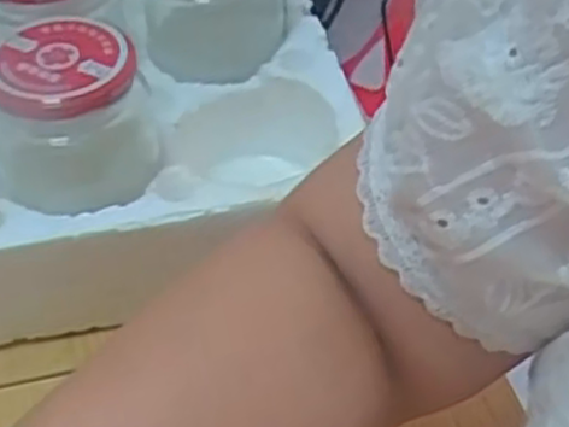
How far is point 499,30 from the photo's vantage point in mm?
288

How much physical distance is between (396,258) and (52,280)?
20.5cm

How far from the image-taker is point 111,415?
10.53 inches

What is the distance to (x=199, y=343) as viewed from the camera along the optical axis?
288 mm

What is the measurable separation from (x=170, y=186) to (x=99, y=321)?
0.281 feet

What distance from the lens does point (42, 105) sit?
0.40 metres

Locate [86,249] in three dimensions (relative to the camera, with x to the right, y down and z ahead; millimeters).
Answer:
(-97, 18, 435)

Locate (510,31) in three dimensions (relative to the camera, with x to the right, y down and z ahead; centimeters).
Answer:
(6.7, -5.4, 28.1)

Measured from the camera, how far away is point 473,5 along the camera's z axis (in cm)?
29.7

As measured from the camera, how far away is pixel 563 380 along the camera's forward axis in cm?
30.0

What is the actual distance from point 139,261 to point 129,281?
0.01 m

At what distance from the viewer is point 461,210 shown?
0.28m

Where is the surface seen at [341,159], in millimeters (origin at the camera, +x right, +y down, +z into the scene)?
(22, -20, 359)

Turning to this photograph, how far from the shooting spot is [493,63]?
28.2 centimetres

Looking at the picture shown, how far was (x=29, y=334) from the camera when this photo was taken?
18.38 inches

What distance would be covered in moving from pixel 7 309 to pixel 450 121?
0.883 ft
